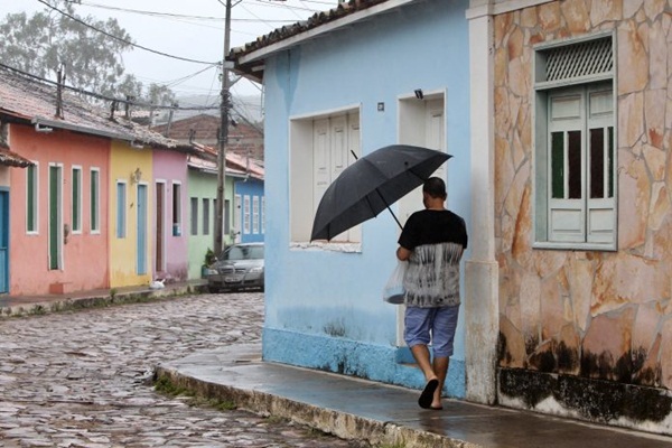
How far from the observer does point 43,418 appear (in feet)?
37.7

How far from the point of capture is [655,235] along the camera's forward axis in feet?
30.3

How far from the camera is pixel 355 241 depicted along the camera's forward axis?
1389cm

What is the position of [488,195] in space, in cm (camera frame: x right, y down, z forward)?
(119, -22, 1097)

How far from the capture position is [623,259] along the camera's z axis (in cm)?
954

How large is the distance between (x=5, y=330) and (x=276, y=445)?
1279cm

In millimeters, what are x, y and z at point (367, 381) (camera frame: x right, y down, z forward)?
(292, 1439, 12922)

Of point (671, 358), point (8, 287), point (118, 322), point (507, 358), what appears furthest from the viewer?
point (8, 287)

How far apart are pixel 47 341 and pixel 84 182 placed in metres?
15.0

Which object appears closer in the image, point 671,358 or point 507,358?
point 671,358

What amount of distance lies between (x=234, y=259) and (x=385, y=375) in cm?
2526

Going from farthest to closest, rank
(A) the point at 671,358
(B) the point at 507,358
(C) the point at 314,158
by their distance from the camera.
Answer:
(C) the point at 314,158 → (B) the point at 507,358 → (A) the point at 671,358

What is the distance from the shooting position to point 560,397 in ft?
33.2

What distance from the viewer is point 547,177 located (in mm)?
10539

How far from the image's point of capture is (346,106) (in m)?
13.8

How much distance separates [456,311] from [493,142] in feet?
4.48

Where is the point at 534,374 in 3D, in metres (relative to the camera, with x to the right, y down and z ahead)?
(1.47, 1.11, 10.42)

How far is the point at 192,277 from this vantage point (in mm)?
44125

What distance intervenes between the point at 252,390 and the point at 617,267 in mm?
3896

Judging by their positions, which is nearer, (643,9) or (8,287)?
(643,9)

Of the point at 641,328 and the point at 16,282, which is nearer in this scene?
the point at 641,328

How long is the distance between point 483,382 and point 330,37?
4547 millimetres

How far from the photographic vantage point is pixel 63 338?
20.5m
